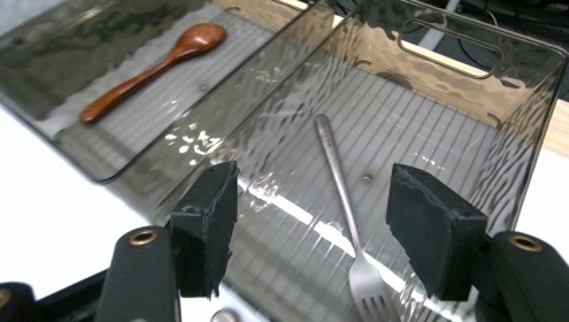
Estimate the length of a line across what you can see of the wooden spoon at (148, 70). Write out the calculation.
Actual size ≈ 17.3 cm
Endpoints: (79, 114), (220, 26)
Size in the image = √((220 - 79)² + (114 - 26)²) = 166 px
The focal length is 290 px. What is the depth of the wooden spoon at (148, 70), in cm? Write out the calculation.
Depth = focal length × actual size / size in the image = 290 × 17.3 / 166 = 30.2 cm
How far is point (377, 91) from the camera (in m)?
0.289
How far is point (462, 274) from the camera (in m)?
0.072
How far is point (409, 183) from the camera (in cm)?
8.9
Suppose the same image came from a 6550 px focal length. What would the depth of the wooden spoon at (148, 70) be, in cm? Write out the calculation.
Depth = focal length × actual size / size in the image = 6550 × 17.3 / 166 = 682.6 cm
